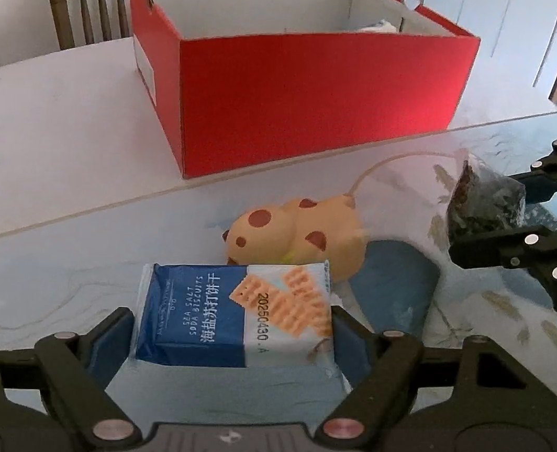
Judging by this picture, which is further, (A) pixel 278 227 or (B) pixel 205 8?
(B) pixel 205 8

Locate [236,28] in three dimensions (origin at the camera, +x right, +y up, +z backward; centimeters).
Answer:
(-4.3, 22.6, -40.6)

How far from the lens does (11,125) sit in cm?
30.0

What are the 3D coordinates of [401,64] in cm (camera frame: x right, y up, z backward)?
(9.9, 12.4, -27.7)

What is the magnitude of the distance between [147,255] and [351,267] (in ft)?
0.395

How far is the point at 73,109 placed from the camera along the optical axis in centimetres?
32.3

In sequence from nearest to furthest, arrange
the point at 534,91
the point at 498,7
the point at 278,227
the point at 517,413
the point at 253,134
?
the point at 517,413 < the point at 278,227 < the point at 253,134 < the point at 534,91 < the point at 498,7

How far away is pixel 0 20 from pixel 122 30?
0.358 m

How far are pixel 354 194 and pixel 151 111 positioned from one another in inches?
7.62

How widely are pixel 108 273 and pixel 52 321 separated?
0.045m

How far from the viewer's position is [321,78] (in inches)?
10.08

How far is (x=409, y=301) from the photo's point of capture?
0.231 meters

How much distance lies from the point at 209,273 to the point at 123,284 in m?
0.091

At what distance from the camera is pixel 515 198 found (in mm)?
183

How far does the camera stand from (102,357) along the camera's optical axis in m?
0.100

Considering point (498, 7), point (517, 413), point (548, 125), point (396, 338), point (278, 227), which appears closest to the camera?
point (517, 413)

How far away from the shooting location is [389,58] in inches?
10.51

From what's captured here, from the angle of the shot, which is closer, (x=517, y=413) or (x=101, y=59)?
(x=517, y=413)

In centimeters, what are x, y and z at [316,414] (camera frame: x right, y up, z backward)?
(2.1, -9.3, -17.9)

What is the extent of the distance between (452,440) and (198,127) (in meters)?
0.231

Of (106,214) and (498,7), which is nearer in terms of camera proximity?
(106,214)

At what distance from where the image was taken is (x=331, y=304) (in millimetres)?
141

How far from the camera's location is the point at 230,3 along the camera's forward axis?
0.379m
